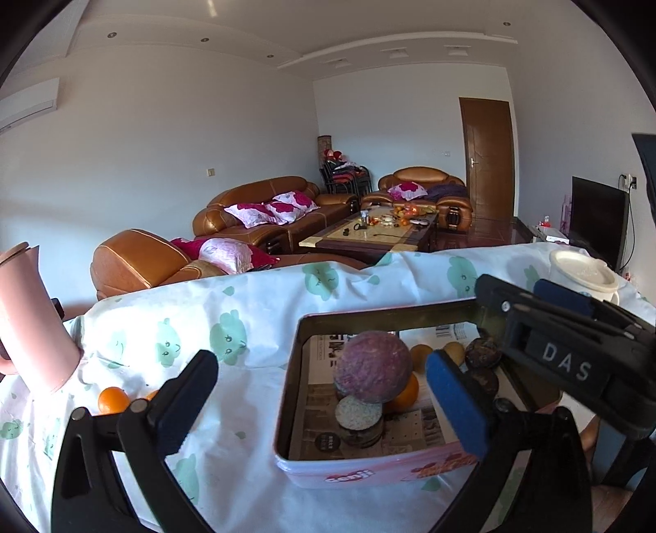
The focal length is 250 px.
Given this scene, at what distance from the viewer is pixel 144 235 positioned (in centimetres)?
106.3

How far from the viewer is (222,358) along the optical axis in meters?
0.247

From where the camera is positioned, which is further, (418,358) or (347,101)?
(347,101)

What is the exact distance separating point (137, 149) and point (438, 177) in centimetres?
389.2

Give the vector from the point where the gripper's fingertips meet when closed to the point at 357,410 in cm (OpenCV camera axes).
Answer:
(2.5, 5.4, 2.4)

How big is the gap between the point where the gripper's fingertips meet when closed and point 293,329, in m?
0.140

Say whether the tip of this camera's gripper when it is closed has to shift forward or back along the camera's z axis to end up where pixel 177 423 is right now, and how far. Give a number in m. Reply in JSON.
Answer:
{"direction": "back", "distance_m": 0.067}

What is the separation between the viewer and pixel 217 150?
248.9 centimetres

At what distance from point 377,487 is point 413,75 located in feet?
15.735

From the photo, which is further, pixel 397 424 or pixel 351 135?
pixel 351 135

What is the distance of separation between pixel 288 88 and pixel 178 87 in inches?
81.90

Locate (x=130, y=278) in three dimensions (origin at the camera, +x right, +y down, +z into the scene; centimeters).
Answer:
(-90.4, -0.9, 94.2)

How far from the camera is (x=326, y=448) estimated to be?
0.155 metres

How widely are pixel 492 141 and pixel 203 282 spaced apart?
178.52 inches

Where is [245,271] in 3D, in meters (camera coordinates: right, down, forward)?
(-0.405, -0.050, 1.313)

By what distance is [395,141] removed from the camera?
3.638 m

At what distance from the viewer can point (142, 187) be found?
5.977 ft

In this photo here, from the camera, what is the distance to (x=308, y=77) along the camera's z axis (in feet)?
11.400

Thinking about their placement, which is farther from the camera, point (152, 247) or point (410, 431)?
point (152, 247)

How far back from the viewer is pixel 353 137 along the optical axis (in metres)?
3.925

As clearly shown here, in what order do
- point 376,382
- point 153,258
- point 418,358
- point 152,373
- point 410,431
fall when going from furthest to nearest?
point 153,258 → point 152,373 → point 418,358 → point 410,431 → point 376,382

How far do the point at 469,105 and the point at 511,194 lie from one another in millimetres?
1650

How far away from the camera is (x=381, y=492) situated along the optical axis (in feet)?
0.386

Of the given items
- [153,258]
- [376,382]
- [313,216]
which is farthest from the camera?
[313,216]

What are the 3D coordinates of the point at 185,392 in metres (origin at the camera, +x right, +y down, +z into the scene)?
(-0.048, 0.040, 0.073)

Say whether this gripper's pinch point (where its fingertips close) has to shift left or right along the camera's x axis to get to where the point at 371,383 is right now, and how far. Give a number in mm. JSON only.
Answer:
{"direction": "right", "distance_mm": 30}

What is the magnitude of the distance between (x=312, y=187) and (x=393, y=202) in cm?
128.6
